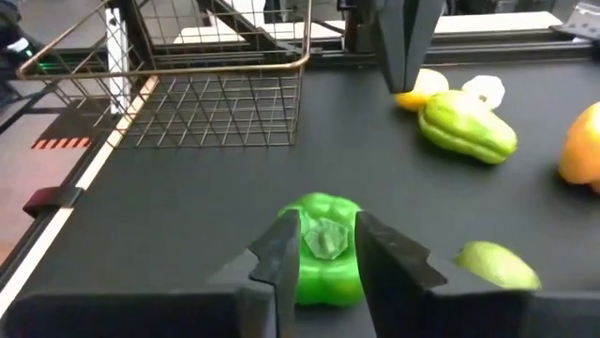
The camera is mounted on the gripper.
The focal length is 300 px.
Which is further off, the point at column 485, row 237 or the point at column 539, row 37?
[a] the point at column 485, row 237
[b] the point at column 539, row 37
b
distance camera the long green pepper located at column 468, row 127
[a] 205 mm
[b] 313 mm
b
Please report the distance between the lens and the point at column 502, row 155.
[a] 718 mm
[b] 207 mm
[c] 313 mm
[d] 474 mm
c
quick check: the point at column 13, row 151 or the point at column 86, row 182 closer to cam?
[a] the point at column 86, row 182
[b] the point at column 13, row 151
a
If you measured from the camera, would the point at column 112, row 257 or the point at column 453, row 169 be closer?
[a] the point at column 112, row 257
[b] the point at column 453, row 169
a
Could you tell me how far apart the long green pepper located at column 468, row 127 and the point at column 502, row 155 really are?
[a] 22 mm
[b] 47 mm
[c] 99 mm
b
